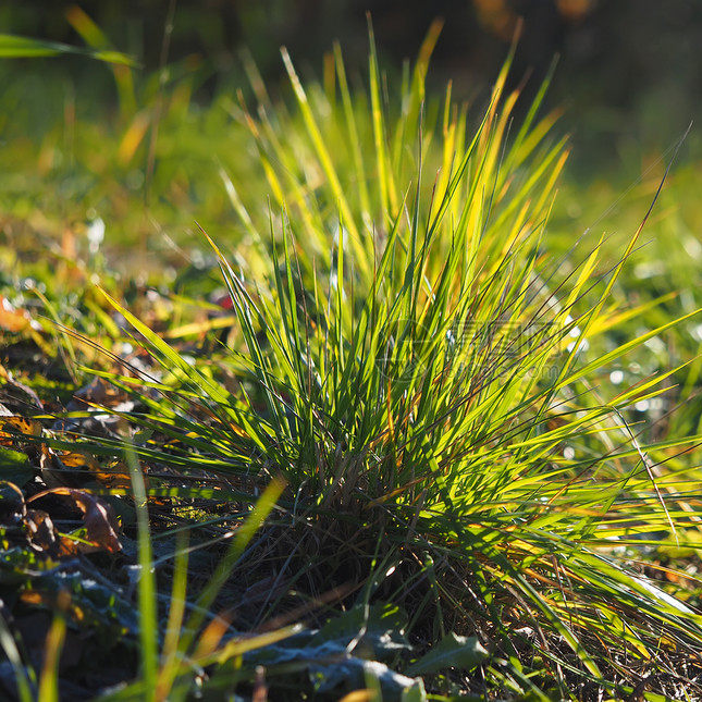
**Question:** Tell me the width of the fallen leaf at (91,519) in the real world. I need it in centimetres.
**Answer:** 2.7cm

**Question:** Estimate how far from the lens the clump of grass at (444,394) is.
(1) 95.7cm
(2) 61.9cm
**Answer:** 2

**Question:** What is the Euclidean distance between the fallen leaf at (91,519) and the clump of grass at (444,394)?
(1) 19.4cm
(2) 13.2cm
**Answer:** 1

